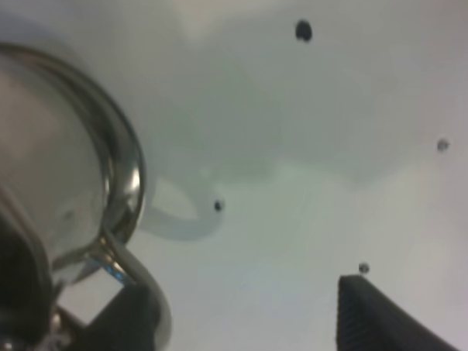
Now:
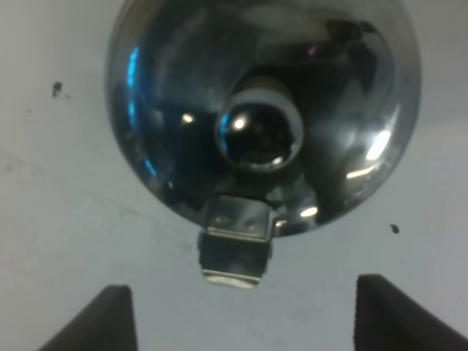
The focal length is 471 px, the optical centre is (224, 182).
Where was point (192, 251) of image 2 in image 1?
out of view
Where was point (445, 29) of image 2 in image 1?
[174, 150]
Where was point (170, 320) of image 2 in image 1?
out of view
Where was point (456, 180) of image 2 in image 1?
[194, 295]
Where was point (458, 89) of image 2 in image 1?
[190, 208]
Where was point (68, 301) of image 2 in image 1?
out of view
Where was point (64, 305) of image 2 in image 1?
out of view
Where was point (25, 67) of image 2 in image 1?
out of view
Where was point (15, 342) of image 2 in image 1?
out of view
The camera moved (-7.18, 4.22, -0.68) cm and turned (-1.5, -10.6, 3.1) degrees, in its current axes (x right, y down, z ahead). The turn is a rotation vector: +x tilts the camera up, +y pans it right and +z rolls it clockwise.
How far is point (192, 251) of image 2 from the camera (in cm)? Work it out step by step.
Match in image 1: out of view, so can't triangulate
Depth ≈ 22.4 cm
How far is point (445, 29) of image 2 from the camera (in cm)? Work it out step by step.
Match in image 1: (174, 150)
Lens distortion: small
Corrected for the turn = (174, 150) rotated by (1.5, 10.6, -3.1) degrees = (259, 138)
Disparity in x = 259 - 445 = -186 px
Pixels from centre = 259 - 224 = 35 px
Depth = (focal length · move right - pixels from centre · move ahead) / disparity = (471 · (-7.18) - 35 · (-0.68)) / (-186) = (-3381.78 - (-23.8)) / (-186) = -3357.98 / (-186) = 18.1 cm
